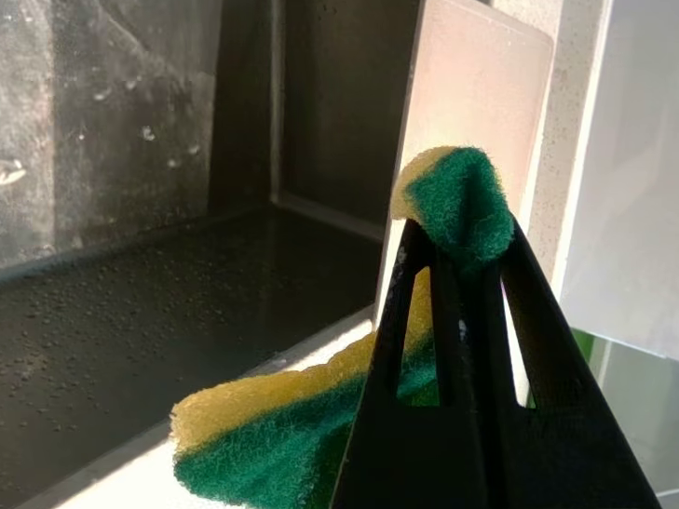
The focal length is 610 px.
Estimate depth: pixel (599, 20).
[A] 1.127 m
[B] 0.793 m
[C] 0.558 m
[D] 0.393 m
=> C
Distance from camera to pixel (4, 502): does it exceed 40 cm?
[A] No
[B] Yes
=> A
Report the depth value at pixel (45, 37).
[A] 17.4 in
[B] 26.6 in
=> A
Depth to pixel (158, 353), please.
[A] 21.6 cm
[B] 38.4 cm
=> B
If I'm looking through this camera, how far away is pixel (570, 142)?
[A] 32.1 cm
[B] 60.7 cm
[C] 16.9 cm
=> B
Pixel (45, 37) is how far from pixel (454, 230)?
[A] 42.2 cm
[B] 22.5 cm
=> A
